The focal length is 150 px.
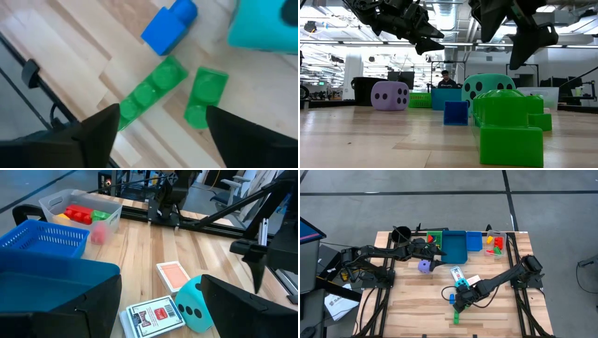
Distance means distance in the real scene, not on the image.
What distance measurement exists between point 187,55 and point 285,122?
123 mm

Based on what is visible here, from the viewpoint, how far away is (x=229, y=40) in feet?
0.362

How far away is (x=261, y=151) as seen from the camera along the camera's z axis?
0.199 feet

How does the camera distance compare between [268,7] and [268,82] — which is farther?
[268,82]

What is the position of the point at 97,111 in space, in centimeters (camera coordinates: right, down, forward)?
(-8.5, 4.3, 25.2)

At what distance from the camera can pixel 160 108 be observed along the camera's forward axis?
0.208m

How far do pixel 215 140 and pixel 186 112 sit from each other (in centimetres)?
7.0

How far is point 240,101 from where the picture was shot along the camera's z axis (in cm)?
16.7

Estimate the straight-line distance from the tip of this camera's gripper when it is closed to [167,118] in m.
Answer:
0.102

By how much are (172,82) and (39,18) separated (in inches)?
10.18

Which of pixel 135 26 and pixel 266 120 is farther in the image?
pixel 135 26

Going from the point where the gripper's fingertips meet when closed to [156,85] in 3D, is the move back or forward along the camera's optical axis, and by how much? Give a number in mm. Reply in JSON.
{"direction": "forward", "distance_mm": 56}

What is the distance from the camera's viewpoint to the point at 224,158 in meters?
0.085

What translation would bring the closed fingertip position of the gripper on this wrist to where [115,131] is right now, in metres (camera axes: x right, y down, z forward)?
(-0.032, 0.012, -0.012)

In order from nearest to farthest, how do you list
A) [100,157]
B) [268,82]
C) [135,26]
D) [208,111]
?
[100,157] → [208,111] → [268,82] → [135,26]

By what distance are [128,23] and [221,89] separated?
0.450 ft

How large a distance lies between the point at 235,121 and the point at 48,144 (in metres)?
0.081

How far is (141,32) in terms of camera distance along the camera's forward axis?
0.193 m

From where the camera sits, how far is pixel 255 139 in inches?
2.47

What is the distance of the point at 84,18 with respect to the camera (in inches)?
8.73

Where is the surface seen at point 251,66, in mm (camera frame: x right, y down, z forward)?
(106, -19, 156)

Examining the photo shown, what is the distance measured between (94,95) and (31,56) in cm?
15.7

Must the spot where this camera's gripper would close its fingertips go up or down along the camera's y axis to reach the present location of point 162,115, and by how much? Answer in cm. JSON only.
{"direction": "down", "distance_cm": 2.3}

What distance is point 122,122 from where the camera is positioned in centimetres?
19.1

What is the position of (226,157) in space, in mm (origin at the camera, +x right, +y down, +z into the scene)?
(43, 40, 83)

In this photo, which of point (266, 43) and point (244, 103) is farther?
point (244, 103)

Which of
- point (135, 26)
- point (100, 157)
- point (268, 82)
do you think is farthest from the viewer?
point (135, 26)
